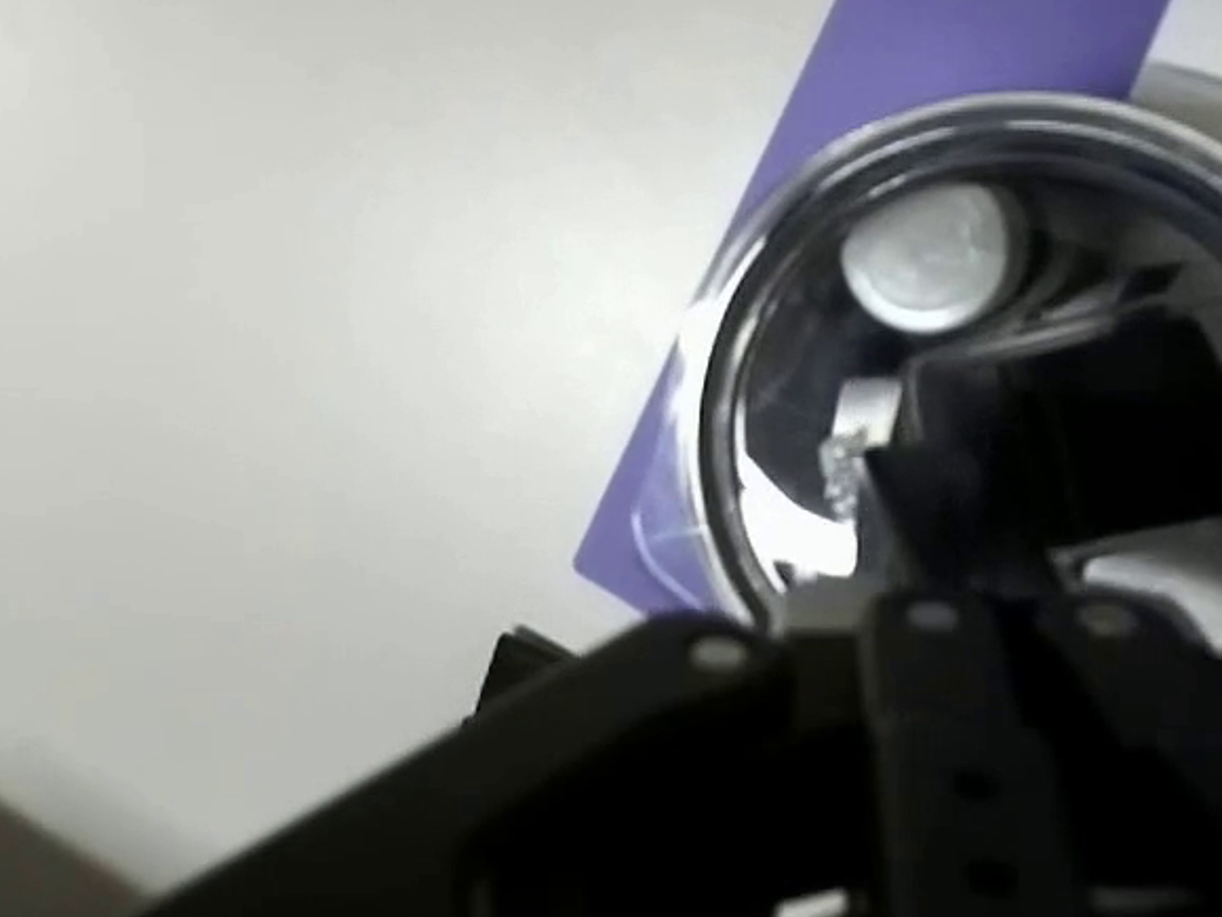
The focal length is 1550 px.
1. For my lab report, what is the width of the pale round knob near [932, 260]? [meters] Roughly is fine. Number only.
0.02
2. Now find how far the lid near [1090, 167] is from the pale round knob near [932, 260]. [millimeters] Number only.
21
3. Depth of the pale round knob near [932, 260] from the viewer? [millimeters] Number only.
185
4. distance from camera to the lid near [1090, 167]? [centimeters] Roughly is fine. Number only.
18
